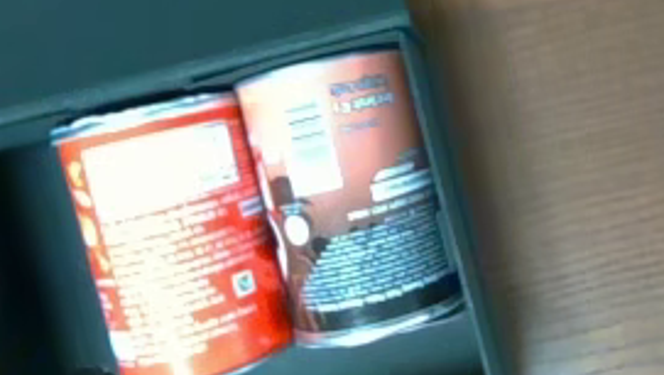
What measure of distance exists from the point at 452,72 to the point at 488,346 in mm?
122

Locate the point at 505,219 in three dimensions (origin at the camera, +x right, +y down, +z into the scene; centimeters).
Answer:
(7.8, 1.4, 34.7)

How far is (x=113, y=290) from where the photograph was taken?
1.013ft

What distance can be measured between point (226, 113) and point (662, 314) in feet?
0.68

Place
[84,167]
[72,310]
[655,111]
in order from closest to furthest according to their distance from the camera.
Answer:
1. [84,167]
2. [655,111]
3. [72,310]

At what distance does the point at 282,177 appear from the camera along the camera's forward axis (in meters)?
0.29

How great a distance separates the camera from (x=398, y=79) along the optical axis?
286 mm

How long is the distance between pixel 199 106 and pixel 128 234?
0.05 metres

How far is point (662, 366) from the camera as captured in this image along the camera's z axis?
342 millimetres

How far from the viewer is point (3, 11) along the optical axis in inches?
12.06

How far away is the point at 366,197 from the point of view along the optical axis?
285 millimetres

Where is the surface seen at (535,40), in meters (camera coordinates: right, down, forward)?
(0.089, -0.064, 0.336)

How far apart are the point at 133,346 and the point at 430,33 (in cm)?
17.0

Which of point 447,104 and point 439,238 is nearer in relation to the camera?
point 439,238

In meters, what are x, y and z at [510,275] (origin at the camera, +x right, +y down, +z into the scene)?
(0.080, 0.039, 0.350)

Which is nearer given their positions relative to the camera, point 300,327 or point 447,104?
point 300,327

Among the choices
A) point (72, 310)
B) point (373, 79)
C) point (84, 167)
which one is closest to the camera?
point (373, 79)

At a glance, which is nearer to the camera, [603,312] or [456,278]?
[456,278]

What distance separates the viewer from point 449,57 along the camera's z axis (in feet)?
1.13

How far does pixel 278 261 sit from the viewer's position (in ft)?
1.05

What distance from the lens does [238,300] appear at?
1.006 feet

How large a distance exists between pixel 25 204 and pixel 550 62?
0.24m

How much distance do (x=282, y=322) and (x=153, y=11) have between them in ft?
0.41
